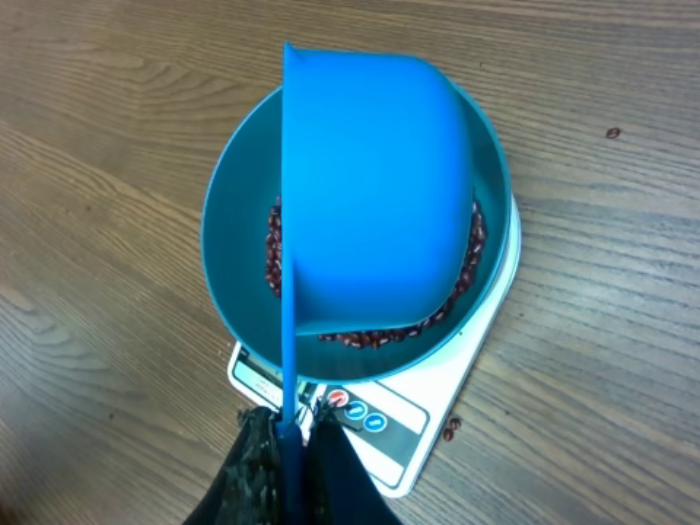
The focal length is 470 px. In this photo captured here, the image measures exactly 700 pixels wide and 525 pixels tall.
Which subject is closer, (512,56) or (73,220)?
(512,56)

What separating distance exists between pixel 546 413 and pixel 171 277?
30.6 centimetres

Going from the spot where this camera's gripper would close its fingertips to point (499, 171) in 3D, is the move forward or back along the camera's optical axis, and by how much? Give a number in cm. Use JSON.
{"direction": "forward", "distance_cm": 11.7}

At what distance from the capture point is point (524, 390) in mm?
289

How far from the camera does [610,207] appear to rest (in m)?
0.29

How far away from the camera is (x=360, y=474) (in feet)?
0.22

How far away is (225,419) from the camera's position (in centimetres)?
36.3

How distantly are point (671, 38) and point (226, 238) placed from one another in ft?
0.94

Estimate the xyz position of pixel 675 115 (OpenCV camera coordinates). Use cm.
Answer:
(18.3, -8.3, 28.3)

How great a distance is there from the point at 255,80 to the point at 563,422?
1.134ft

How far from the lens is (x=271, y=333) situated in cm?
26.9

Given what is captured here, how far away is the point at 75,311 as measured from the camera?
44.8 cm

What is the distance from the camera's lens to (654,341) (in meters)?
0.27

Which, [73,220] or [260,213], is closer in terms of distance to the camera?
[260,213]

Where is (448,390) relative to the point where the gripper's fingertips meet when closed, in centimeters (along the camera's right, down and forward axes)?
(6.6, 4.0, 18.9)

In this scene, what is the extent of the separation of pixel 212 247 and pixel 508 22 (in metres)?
0.25

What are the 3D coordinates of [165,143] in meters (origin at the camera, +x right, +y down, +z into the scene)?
(-0.176, -0.113, 0.436)

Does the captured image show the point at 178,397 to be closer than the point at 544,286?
No

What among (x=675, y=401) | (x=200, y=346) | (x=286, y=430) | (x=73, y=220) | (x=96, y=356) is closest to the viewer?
(x=286, y=430)

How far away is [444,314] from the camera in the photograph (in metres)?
0.26

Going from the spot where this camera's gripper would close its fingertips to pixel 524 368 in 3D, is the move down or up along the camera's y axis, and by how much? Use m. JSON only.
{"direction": "down", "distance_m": 0.028}

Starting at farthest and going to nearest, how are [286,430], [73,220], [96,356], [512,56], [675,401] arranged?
[73,220] > [96,356] > [512,56] > [675,401] > [286,430]

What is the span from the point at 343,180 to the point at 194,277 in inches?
13.05

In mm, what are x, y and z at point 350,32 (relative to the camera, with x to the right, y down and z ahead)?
(0, -183, 375)

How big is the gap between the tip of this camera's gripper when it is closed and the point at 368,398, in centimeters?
21.5

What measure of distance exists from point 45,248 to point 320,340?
373 mm

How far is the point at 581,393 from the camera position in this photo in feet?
0.91
